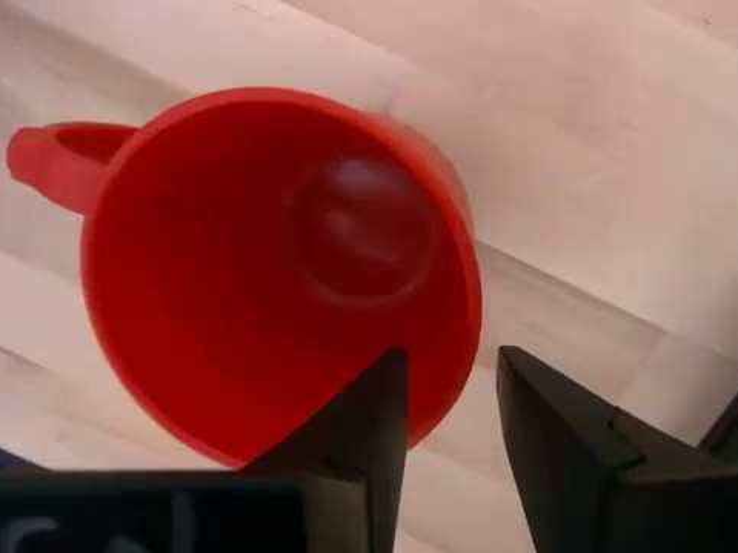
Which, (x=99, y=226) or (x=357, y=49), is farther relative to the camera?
(x=357, y=49)

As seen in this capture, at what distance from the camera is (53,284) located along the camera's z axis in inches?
9.01

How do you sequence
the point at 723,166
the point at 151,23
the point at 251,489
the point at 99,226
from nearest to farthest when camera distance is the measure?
the point at 251,489 < the point at 99,226 < the point at 723,166 < the point at 151,23

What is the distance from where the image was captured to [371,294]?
0.607ft

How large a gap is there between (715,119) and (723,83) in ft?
0.04

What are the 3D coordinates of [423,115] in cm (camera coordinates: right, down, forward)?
(2.0, -5.7, 17.8)

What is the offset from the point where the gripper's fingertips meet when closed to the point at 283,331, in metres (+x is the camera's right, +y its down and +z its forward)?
(-0.047, -0.002, 0.055)

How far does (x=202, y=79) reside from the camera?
0.19 metres

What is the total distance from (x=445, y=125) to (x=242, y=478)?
0.16 m

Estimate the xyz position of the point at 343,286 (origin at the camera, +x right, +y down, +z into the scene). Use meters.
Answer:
(-0.009, 0.004, 0.186)

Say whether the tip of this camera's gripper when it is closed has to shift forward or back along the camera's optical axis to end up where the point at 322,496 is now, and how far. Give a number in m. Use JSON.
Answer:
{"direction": "back", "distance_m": 0.070}

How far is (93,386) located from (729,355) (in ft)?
0.90

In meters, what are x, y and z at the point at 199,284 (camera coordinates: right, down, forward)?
(-0.047, 0.002, 0.143)

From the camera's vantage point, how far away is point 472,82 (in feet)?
0.56

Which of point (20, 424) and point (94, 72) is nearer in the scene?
point (94, 72)

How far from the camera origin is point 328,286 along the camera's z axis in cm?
18.7

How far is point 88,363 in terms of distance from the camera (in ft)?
0.78

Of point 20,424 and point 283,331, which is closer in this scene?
point 283,331

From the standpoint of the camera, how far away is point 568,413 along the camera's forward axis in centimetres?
7.1

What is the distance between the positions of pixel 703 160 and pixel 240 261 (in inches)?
6.31

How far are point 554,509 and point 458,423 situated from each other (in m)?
0.14

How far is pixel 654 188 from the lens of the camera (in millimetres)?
169

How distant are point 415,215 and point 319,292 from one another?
45mm

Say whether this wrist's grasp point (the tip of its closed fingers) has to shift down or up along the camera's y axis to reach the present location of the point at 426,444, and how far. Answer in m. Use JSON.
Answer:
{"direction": "down", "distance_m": 0.055}

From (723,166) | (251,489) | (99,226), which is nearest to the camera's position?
(251,489)

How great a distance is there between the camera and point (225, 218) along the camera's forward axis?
0.495ft

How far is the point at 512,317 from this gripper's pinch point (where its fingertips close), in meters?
0.09
